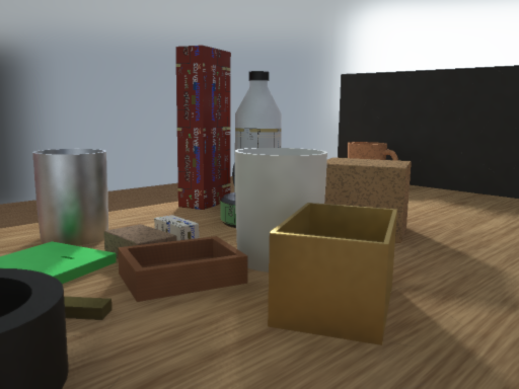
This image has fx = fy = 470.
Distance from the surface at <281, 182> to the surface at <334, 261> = 128 millimetres
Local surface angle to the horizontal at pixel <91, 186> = 90 deg
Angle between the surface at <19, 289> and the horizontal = 90 deg
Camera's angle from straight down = 80 deg
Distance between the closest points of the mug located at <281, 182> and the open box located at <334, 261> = 6 millimetres
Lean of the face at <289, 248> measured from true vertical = 0 deg
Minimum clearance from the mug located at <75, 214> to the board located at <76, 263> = 15 millimetres
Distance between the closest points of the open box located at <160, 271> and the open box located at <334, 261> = 41 millimetres
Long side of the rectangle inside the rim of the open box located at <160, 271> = 81 millimetres
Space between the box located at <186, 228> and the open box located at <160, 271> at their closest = 69 millimetres
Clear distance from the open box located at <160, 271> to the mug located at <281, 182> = 15 millimetres
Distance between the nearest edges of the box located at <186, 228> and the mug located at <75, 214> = 52 millimetres
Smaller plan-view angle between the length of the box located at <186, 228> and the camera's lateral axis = 48 deg
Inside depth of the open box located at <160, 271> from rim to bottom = 18 millimetres
